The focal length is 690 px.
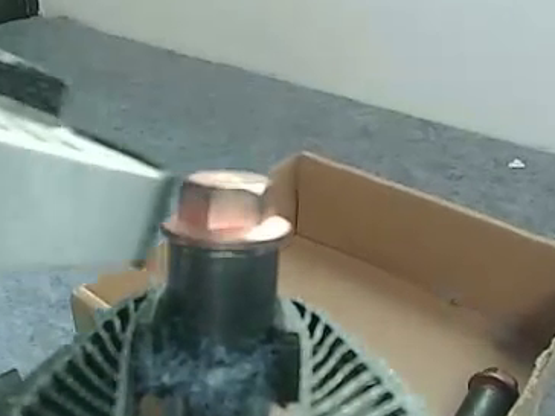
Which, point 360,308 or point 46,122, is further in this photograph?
point 360,308

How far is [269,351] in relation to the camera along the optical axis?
11.0cm

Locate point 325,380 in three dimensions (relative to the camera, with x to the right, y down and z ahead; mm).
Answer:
(7, 25, 100)

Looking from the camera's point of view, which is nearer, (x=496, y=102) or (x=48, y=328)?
(x=48, y=328)

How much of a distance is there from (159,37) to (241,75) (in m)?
0.11

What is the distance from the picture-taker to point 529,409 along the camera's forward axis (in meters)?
0.25

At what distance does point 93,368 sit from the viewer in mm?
101

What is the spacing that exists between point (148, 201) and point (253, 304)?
0.03 meters

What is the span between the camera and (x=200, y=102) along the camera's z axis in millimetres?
545

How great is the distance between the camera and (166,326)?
110 millimetres

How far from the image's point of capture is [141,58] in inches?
24.92

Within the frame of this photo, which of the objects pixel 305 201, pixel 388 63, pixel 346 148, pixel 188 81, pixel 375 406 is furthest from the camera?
pixel 188 81

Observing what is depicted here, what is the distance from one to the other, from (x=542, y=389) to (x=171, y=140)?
309mm

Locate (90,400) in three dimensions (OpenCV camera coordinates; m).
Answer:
(-0.025, 0.026, 0.094)

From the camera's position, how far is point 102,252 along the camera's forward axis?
4.34 inches

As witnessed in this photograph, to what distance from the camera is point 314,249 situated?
371 millimetres

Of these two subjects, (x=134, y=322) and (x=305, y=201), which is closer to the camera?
(x=134, y=322)

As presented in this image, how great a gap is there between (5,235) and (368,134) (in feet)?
1.37

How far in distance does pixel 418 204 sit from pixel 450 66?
19.8 cm

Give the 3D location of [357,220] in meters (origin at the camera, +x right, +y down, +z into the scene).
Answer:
(0.041, 0.006, 0.350)

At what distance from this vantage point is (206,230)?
103mm

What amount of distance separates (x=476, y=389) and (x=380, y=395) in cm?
19.0

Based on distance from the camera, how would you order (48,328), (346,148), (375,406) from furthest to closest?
(346,148)
(48,328)
(375,406)
